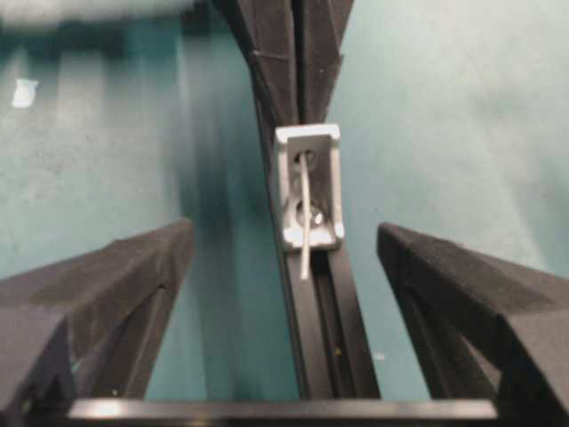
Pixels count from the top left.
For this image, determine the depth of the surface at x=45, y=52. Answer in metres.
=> 0.27 metres
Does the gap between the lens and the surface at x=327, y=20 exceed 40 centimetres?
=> no
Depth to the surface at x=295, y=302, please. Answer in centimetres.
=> 17 centimetres
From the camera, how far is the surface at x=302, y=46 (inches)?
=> 7 inches
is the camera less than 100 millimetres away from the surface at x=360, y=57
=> no
